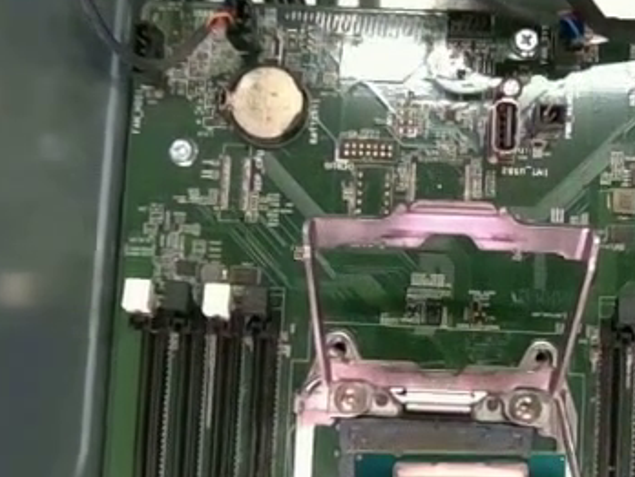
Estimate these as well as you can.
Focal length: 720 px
- Give me the depth of the point at (x=466, y=189). (in inches) Number only.
= 7.8
- Give me the depth of the point at (x=391, y=75). (in inches) Number only.
= 8.0
- Give me the depth of the point at (x=442, y=264). (in inches) Number only.
= 7.7
- Give me the depth of the point at (x=31, y=331). (in inches) Number only.
= 6.9
- Give me the depth of the point at (x=44, y=364). (in inches) Number only.
= 7.1
- Give me the depth of the point at (x=270, y=401). (in inches) Number only.
= 7.8
- the depth at the point at (x=234, y=141)? (in inches) Number only.
= 8.2
